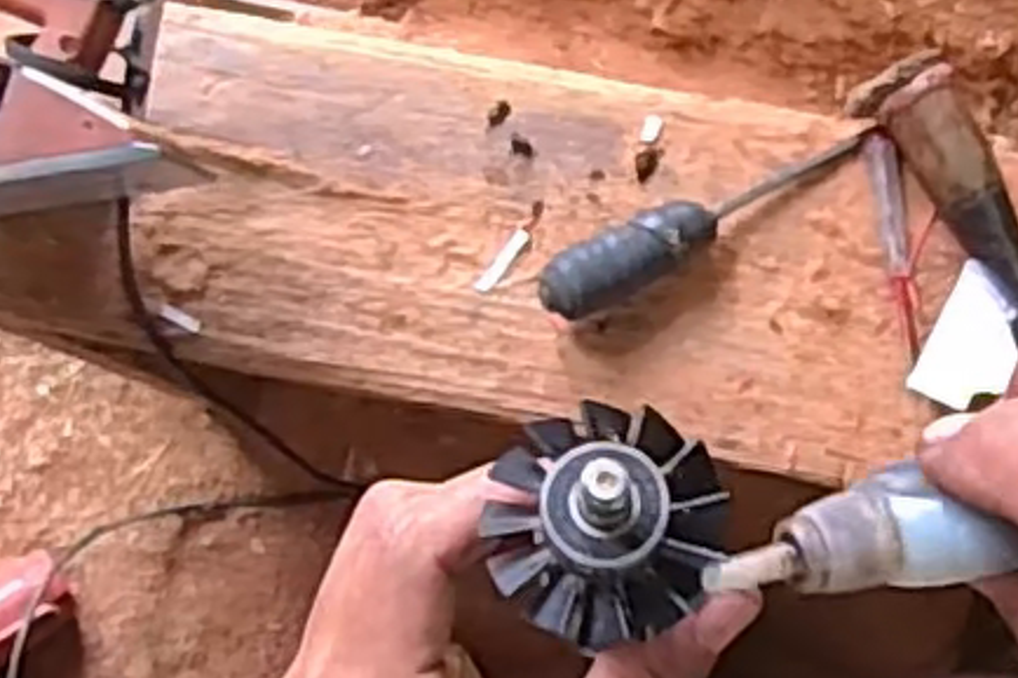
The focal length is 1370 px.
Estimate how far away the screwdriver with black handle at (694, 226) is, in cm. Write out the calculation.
Edges: (541, 305), (877, 126)
Physical size ≈ 20.3 cm
Apparent size = √((877 − 541)² + (305 − 126)²) = 381 px
Depth = focal length × physical size / apparent size = 1370 × 20.3 / 381 = 73.0 cm
